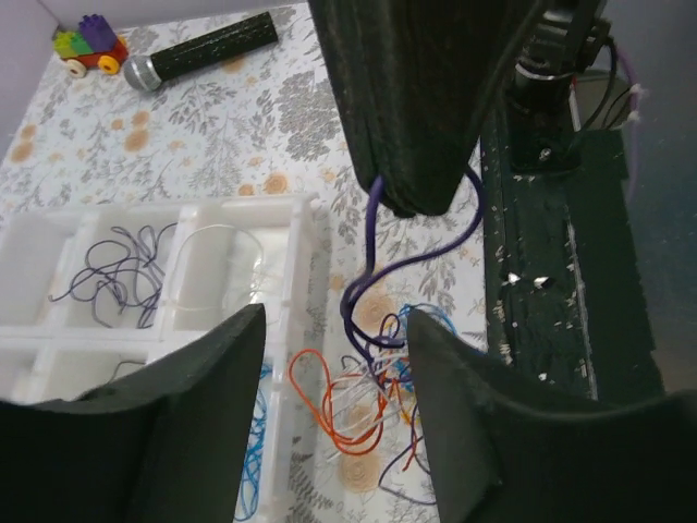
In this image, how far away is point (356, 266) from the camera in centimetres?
46.3

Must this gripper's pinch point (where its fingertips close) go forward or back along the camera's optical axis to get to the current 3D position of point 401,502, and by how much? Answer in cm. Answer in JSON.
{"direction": "forward", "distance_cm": 21.8}

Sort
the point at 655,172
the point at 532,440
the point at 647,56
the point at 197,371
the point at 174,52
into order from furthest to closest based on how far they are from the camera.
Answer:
the point at 174,52 → the point at 647,56 → the point at 655,172 → the point at 197,371 → the point at 532,440

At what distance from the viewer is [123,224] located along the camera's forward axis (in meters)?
0.494

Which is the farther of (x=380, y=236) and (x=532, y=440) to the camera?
(x=380, y=236)

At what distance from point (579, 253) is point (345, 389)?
0.267m

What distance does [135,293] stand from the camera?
499 mm

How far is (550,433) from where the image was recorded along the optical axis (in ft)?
0.162

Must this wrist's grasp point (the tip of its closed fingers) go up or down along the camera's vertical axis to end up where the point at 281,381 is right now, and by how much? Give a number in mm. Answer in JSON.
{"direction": "down", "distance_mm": 77}

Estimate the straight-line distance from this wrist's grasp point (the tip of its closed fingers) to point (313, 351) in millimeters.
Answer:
290

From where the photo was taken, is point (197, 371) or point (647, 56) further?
point (647, 56)

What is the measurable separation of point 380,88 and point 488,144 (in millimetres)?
471

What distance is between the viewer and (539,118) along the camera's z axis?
0.483 metres

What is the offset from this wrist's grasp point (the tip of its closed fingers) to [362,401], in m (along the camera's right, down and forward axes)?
(0.023, 0.111, 0.257)

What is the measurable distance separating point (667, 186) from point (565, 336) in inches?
7.56

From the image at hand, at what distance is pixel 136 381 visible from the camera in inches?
3.18

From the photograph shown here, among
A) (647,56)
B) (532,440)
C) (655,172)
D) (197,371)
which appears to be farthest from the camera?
(647,56)

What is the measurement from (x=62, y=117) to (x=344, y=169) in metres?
0.481

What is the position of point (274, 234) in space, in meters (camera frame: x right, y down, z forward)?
(-0.075, -0.035, 0.495)

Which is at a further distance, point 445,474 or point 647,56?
point 647,56

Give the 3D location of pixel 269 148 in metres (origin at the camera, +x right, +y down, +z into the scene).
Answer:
(-0.091, -0.151, 0.551)

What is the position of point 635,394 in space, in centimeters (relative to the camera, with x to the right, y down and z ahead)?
(25.4, 11.1, 36.2)

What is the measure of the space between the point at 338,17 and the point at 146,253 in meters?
0.511

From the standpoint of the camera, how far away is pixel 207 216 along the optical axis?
1.475 feet

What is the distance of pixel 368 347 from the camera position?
1.393ft

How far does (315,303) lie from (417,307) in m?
0.107

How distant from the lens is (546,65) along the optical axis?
0.412 metres
